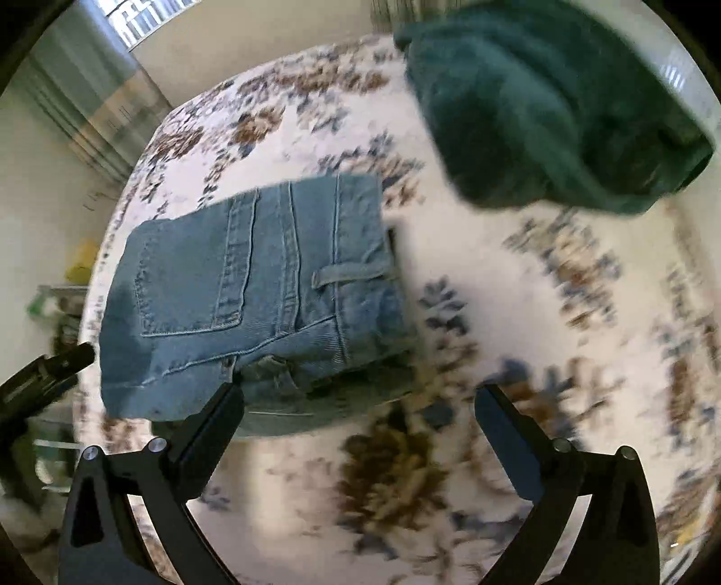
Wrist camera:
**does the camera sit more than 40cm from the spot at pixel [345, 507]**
no

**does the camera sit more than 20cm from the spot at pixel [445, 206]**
yes

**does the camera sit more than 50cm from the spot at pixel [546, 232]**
no

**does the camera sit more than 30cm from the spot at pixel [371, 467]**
no

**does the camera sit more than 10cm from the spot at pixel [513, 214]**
yes

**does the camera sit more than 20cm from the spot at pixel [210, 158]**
yes

